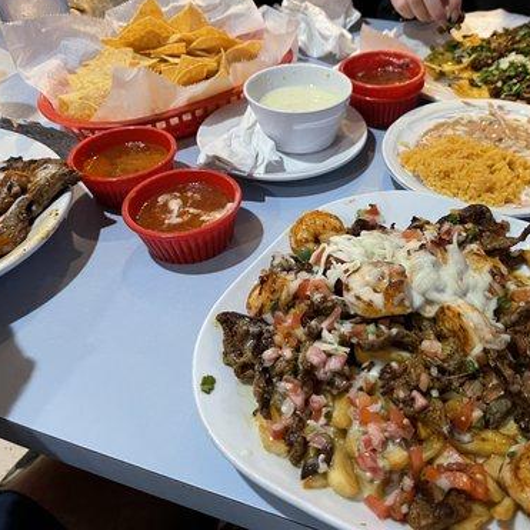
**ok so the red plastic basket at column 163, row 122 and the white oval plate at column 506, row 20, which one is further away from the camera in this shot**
white oval plate

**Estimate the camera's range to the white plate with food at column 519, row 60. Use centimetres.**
89.1

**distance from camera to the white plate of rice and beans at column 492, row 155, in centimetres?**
76.2

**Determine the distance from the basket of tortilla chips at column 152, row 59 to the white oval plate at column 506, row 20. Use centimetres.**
38.9

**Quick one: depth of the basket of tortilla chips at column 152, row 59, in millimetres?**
856

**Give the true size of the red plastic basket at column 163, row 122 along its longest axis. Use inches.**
9.1

